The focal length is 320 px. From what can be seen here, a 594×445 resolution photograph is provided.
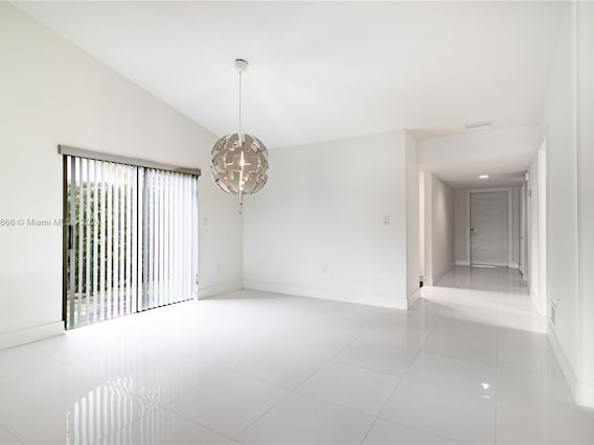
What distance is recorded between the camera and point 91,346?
319 cm

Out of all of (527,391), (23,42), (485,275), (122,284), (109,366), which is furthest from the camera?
(485,275)

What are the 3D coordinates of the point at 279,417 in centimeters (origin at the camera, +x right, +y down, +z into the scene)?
(-11, 121, 198)

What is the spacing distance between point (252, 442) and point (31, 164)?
3.47m

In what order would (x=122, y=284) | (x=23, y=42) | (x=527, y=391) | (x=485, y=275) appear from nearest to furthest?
(x=527, y=391) < (x=23, y=42) < (x=122, y=284) < (x=485, y=275)

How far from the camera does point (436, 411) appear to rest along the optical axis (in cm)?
202

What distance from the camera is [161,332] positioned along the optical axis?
141 inches

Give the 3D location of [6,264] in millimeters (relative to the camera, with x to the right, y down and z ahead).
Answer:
(-2854, 417, 3182)

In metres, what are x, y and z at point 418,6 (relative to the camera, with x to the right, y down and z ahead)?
(0.97, -1.71, 2.51)

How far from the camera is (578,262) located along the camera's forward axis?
84.5 inches

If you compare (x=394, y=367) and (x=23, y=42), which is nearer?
(x=394, y=367)

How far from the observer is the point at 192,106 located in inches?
182

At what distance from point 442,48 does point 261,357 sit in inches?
129

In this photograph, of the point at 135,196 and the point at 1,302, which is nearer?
the point at 1,302

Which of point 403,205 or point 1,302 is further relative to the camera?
point 403,205

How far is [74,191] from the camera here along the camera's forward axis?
3.71 m

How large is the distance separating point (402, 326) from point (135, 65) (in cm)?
442

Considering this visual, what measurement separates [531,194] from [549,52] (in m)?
2.96

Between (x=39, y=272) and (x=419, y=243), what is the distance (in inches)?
213

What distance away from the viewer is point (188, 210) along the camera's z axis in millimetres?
5055

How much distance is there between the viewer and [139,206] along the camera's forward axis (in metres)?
4.38

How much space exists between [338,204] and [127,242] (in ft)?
10.0

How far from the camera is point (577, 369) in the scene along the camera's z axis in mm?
2115
